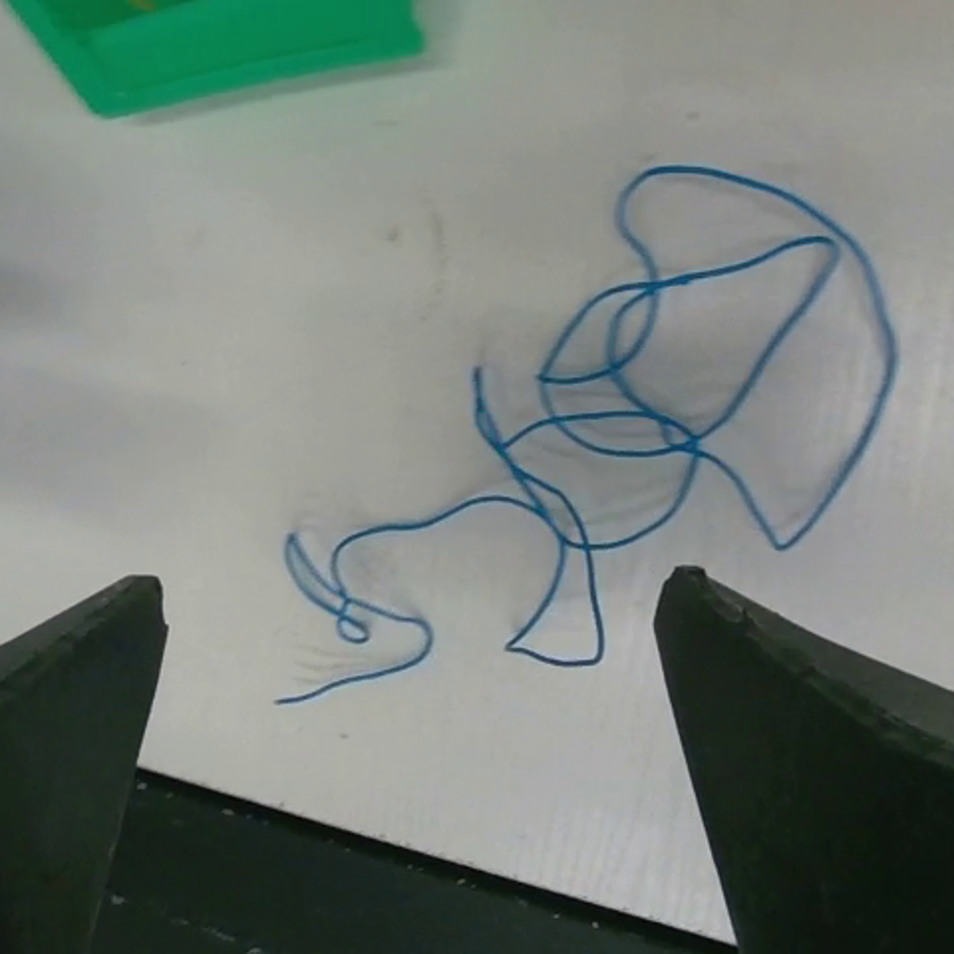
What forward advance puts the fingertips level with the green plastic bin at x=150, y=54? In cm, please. around 19.3 centimetres
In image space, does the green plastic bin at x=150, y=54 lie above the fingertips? yes
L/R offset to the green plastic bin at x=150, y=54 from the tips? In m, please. left 0.080 metres
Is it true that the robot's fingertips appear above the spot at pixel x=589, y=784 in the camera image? yes
